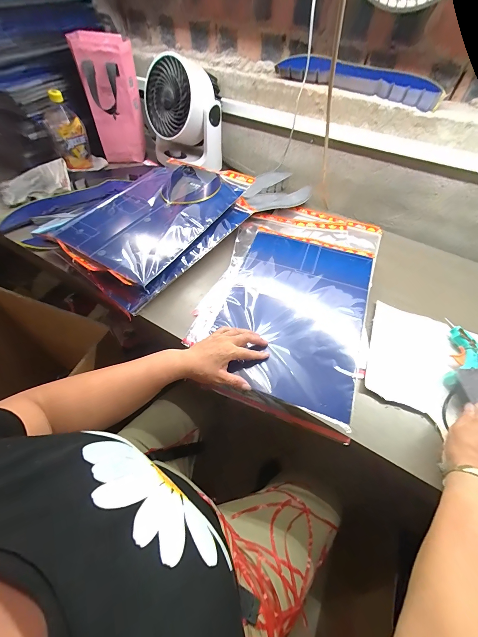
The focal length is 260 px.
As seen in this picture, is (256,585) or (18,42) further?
(18,42)

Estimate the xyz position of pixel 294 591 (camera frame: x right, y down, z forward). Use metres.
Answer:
(0.092, 0.456, 0.435)

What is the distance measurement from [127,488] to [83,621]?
0.09 metres

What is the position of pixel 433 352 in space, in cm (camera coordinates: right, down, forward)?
(37.8, 6.6, 50.5)

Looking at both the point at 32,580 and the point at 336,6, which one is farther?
the point at 336,6

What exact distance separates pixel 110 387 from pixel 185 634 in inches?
11.75

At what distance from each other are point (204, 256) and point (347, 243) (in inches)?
15.42

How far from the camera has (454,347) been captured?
0.51 metres

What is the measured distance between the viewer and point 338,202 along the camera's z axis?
89.5cm

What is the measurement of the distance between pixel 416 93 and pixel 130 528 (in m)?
0.98

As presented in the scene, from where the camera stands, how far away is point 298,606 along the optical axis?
0.43 m

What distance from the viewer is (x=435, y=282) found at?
695 millimetres

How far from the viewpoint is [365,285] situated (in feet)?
1.87

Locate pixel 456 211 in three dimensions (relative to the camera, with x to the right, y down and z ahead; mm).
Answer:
(622, -305, 743)

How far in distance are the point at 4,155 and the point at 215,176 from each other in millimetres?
741

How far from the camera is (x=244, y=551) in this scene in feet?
1.48

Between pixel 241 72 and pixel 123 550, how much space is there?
115.3 cm

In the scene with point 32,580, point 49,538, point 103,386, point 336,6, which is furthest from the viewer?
point 336,6

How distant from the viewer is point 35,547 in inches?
6.04

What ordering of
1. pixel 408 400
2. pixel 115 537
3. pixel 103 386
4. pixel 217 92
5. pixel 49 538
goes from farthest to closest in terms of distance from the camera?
pixel 217 92 > pixel 408 400 > pixel 103 386 > pixel 115 537 > pixel 49 538

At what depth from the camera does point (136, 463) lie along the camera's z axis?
0.26 meters

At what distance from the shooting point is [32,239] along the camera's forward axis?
0.64 meters

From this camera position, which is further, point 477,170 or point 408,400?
point 477,170
